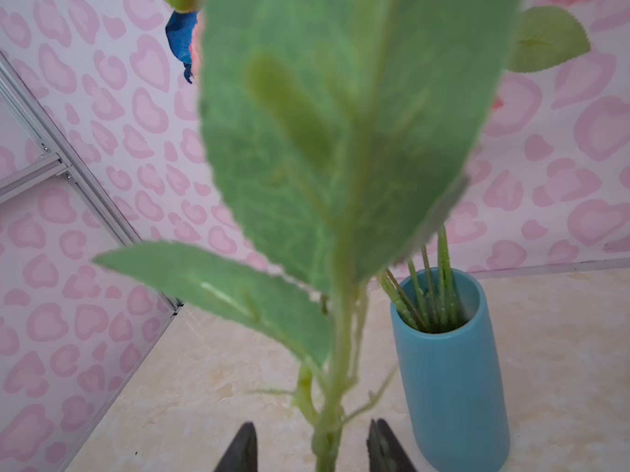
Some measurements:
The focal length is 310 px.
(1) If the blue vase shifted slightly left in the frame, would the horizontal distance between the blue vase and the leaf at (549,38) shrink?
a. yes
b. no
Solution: b. no
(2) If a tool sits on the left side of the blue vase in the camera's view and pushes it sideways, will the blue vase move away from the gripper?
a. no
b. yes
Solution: b. yes
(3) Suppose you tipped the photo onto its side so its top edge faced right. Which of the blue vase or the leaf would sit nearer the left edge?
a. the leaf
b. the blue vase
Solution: b. the blue vase
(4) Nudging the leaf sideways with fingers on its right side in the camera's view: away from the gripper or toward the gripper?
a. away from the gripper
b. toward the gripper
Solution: b. toward the gripper
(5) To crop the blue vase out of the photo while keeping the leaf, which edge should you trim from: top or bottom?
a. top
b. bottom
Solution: b. bottom
